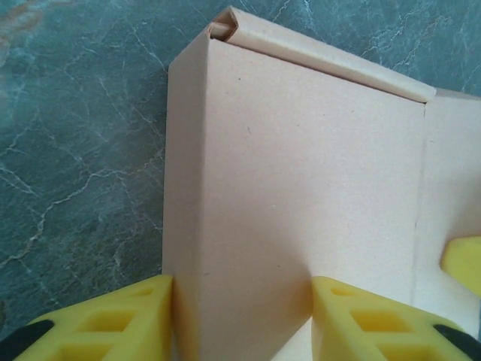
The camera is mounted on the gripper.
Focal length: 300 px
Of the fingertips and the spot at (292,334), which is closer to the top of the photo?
The fingertips.
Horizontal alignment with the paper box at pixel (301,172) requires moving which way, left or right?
Right.
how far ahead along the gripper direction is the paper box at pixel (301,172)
0.5 in.
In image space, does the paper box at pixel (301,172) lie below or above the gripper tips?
Above.
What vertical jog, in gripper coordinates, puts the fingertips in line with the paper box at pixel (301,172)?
1.4 in up.
